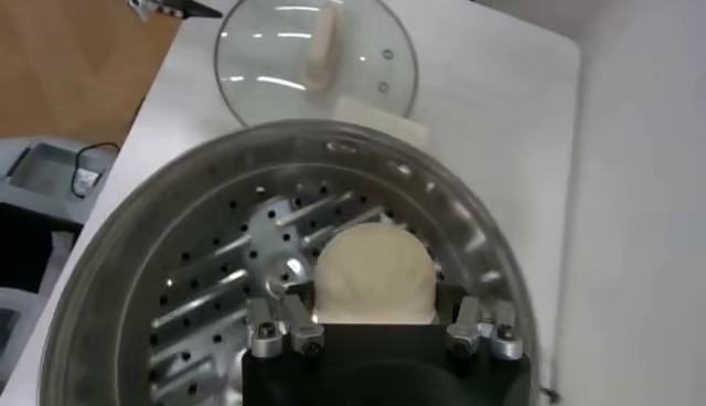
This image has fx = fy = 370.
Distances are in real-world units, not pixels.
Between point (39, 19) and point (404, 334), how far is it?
168.7 cm

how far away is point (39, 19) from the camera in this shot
123.5 cm

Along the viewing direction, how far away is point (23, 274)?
80.0 cm

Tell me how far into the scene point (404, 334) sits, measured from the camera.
15.9 cm

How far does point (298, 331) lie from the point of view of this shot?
14.9 cm

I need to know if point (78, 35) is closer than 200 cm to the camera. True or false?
true

